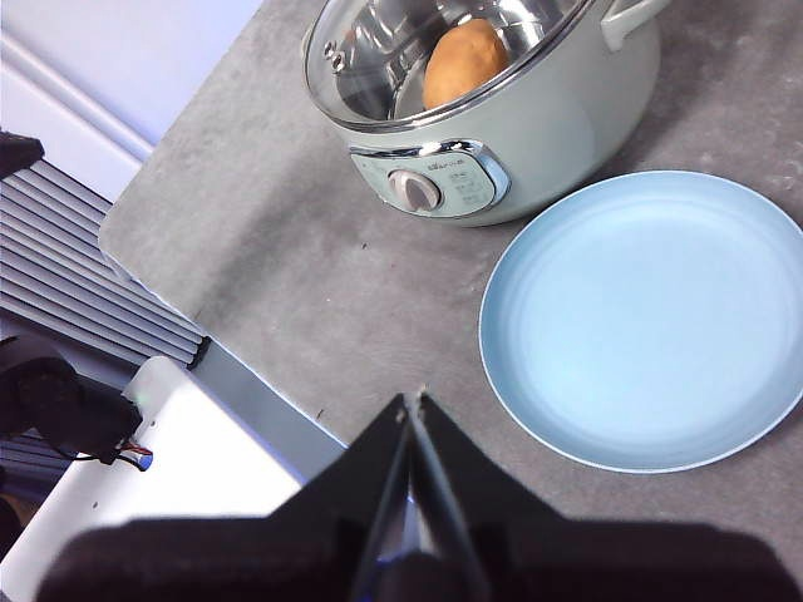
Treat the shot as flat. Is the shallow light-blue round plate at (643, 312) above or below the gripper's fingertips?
The shallow light-blue round plate at (643, 312) appears above the gripper's fingertips in the shot.
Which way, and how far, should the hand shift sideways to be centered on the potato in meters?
Best guess: 0.042 meters to the right.
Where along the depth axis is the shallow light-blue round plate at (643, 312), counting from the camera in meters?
I'd say 0.367 meters.
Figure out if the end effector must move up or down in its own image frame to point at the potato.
The gripper should go up.
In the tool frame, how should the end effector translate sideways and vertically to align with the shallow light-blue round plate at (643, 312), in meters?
Go 0.150 meters to the right and 0.068 meters down.
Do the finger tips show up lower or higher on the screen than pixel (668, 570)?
The finger tips are higher in the photo.
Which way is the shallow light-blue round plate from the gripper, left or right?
My answer: right.
